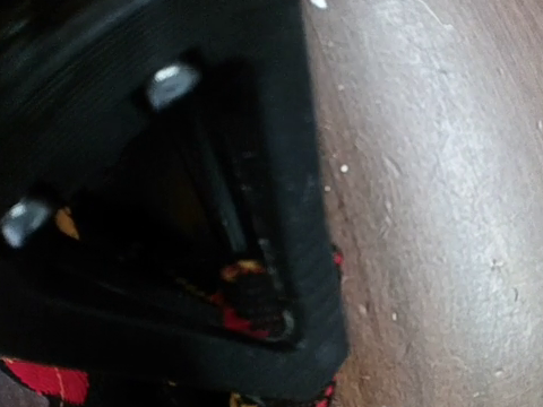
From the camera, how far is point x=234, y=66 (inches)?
Point x=234, y=66 has a depth from the camera of 1.6 inches.
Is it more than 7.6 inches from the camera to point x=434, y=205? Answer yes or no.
no
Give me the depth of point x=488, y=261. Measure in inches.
The distance between the lens and point x=488, y=261 is 3.4 inches.
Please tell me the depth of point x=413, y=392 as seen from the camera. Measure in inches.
Measured from the camera, point x=413, y=392 is 3.5 inches away.
